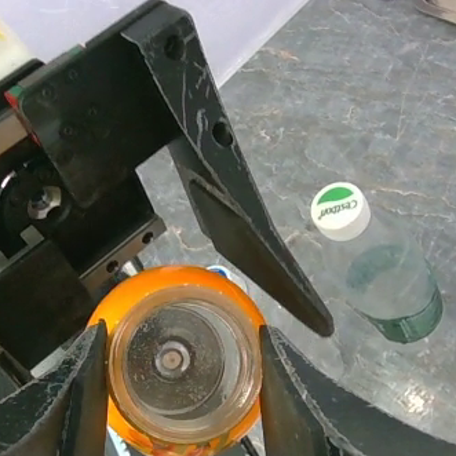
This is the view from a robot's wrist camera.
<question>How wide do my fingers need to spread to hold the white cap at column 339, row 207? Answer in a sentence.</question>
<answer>My estimate is 32 millimetres.</answer>
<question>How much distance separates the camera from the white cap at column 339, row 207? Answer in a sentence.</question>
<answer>The camera is 311 millimetres from the white cap at column 339, row 207.</answer>
